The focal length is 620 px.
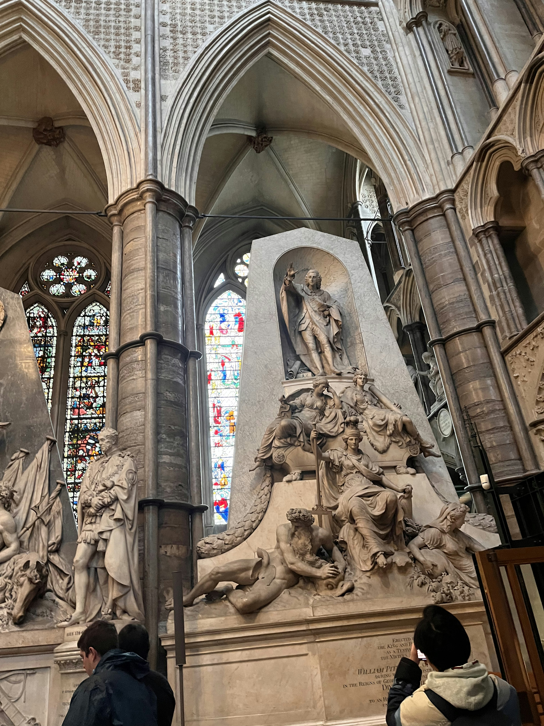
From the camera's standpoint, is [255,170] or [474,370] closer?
[474,370]

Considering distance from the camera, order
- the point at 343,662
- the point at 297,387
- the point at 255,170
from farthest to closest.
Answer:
the point at 255,170 > the point at 297,387 > the point at 343,662

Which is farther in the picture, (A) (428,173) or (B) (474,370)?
(A) (428,173)

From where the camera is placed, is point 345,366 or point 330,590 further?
point 345,366

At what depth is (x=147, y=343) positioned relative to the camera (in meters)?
7.79

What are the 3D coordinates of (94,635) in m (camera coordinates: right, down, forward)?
(-0.59, 0.91, 2.07)

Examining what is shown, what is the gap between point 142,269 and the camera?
8.39m

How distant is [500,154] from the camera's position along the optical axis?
28.5 feet

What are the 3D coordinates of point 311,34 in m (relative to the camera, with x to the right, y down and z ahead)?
(0.69, -5.82, 10.94)

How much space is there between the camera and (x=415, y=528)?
19.5 ft

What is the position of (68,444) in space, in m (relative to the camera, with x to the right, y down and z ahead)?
(-4.14, 1.65, 12.55)

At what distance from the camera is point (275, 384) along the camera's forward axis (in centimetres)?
748

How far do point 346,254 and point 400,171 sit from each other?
233 centimetres

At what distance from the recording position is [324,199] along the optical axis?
48.6 feet

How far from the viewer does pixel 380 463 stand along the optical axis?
22.6ft

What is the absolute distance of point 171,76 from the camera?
33.0 feet

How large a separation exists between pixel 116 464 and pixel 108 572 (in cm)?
96

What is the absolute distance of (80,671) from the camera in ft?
16.6

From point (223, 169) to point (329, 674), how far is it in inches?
441

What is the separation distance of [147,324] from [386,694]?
5.03 meters

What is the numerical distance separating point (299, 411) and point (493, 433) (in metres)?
2.74

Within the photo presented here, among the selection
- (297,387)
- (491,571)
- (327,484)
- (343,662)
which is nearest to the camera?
(491,571)

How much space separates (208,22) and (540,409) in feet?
27.8
